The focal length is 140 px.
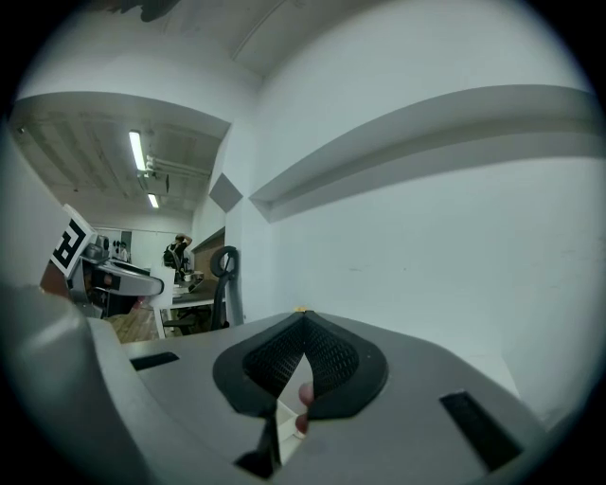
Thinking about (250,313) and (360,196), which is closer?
(360,196)

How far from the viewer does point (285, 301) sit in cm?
76.3

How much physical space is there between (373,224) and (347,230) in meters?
0.104

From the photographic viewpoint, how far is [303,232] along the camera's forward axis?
69.6 centimetres

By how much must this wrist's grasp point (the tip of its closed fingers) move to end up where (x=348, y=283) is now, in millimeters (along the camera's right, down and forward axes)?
(176, 100, 410)

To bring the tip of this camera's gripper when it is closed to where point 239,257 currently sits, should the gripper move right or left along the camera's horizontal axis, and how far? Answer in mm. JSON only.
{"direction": "left", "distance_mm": 371}

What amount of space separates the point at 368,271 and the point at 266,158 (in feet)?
2.410

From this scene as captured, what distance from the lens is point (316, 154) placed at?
0.481 meters

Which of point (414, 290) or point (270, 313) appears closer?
point (414, 290)

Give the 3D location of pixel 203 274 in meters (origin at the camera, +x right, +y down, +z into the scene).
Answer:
(-2.293, 0.707, 2.831)

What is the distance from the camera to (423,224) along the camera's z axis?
0.352 metres

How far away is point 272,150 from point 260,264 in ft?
2.127

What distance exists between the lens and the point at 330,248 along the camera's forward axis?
0.581m

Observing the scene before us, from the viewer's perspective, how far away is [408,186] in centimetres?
38.1

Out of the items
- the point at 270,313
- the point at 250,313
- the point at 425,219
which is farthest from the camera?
the point at 270,313

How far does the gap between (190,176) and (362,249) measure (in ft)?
11.110

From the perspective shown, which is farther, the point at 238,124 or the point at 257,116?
the point at 257,116

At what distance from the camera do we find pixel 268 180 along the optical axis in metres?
0.660

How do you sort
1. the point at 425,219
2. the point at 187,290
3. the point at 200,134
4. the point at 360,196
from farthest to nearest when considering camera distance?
the point at 200,134, the point at 187,290, the point at 360,196, the point at 425,219

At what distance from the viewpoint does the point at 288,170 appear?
57.9cm

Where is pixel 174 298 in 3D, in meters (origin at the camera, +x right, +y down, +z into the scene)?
(-1.087, 0.469, 0.917)

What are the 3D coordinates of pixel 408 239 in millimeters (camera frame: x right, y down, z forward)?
(320, -12, 383)

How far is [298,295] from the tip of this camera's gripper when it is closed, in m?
0.626

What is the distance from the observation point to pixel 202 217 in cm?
248.2

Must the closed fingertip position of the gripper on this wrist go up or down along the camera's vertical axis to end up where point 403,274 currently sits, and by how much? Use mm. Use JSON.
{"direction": "down", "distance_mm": 43}

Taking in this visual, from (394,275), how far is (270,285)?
0.700 meters

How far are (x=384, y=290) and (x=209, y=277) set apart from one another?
9.106 ft
